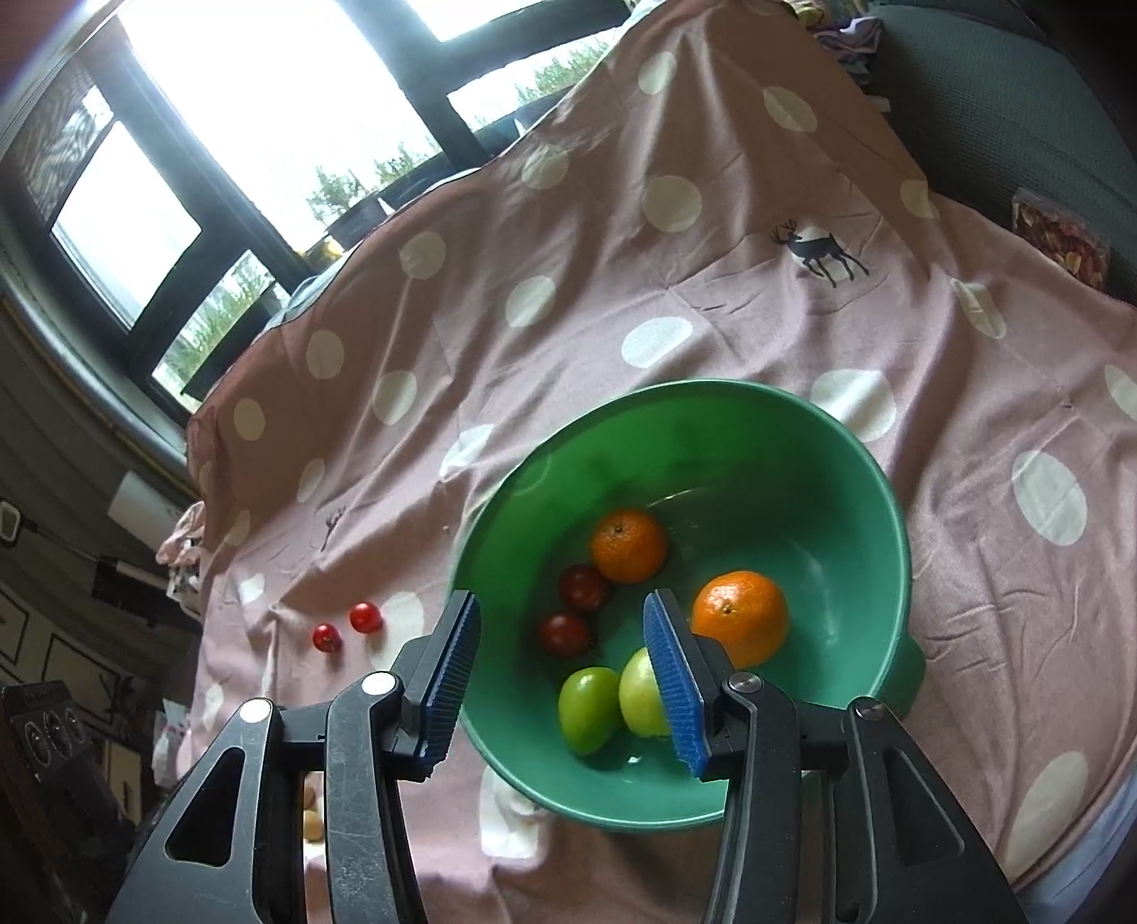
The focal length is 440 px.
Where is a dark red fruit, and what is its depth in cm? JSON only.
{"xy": [582, 585], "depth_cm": 24.1}
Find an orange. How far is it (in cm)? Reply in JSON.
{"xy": [740, 608], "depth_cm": 17.0}
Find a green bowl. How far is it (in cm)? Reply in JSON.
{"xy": [752, 479], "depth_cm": 22.9}
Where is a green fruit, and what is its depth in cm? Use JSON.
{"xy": [590, 694], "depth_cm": 19.2}
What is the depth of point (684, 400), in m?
0.22
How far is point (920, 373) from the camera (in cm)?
21.7
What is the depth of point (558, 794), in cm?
13.3
